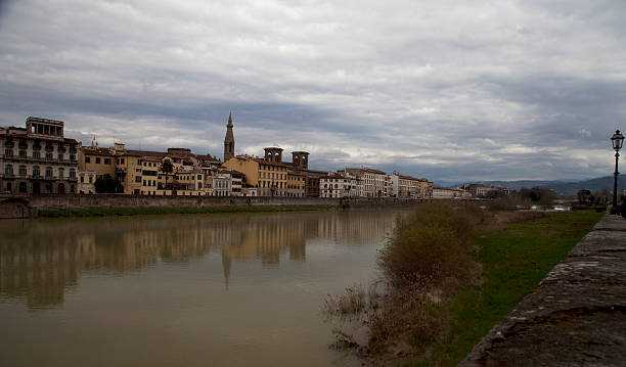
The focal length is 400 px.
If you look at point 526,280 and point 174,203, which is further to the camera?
point 174,203

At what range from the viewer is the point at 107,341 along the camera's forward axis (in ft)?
33.2

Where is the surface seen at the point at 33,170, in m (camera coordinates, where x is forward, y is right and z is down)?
(51.12, -35.32, -1.68)

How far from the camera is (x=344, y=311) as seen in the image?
12.1m

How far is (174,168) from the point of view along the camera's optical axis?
73.3 m

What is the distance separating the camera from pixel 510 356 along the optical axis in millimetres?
3648

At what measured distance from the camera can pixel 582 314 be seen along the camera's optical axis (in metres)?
4.29

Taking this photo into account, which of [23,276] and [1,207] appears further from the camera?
[1,207]

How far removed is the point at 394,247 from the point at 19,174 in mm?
52760

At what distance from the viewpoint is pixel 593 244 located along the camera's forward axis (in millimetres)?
8914

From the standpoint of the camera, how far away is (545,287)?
5.48m

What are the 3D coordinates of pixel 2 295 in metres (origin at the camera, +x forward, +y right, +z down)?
(14.17, -10.86, 3.94)

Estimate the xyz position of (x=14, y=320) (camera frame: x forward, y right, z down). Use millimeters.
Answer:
(11562, -8513, 3913)

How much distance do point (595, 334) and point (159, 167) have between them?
71.3 metres

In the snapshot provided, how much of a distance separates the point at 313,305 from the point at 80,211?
1583 inches

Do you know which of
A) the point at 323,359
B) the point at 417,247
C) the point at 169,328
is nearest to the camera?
the point at 323,359

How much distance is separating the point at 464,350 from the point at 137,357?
7.08 m

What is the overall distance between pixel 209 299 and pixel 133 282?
14.6ft

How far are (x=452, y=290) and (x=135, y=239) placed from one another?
78.1 ft

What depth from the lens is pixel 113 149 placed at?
71.9 metres

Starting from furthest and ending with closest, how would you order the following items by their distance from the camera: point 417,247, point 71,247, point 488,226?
point 488,226
point 71,247
point 417,247

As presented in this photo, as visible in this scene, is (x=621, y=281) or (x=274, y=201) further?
(x=274, y=201)

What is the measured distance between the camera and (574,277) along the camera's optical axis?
5.82 meters
